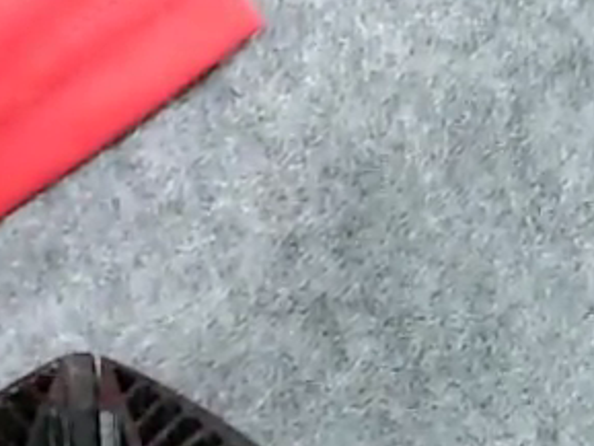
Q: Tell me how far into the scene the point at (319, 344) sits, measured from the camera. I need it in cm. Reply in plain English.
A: The point at (319, 344) is at a depth of 17 cm.
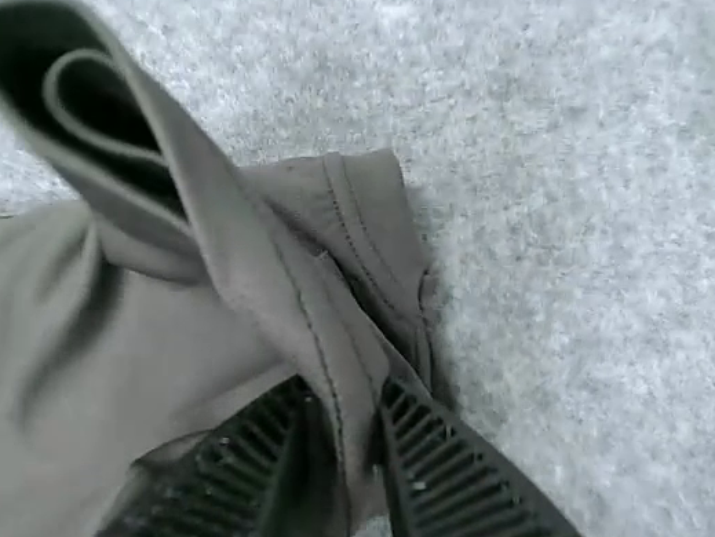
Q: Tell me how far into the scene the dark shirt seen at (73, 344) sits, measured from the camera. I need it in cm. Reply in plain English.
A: The dark shirt seen at (73, 344) is at a depth of 19 cm.
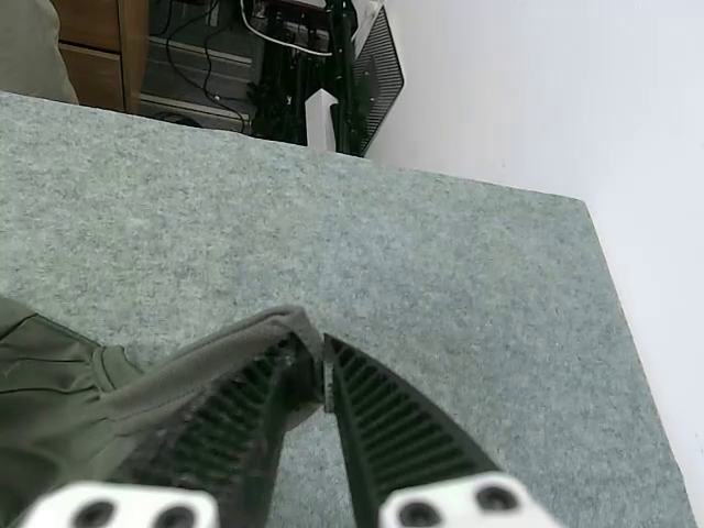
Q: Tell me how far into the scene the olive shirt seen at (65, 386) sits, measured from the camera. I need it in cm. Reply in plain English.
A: The olive shirt seen at (65, 386) is at a depth of 32 cm.
